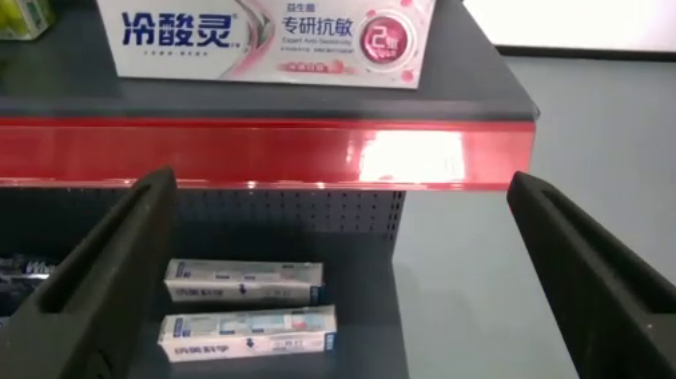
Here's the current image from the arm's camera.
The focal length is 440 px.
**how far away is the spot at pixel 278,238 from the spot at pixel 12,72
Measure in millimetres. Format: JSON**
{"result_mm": 504}

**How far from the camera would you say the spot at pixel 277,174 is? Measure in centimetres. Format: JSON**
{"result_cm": 27.1}

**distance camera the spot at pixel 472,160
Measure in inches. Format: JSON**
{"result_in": 10.9}

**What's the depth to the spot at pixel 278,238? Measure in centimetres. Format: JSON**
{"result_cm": 73.9}

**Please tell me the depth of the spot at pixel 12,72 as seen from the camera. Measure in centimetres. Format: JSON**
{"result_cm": 27.4}

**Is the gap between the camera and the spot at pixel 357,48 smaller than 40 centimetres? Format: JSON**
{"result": true}

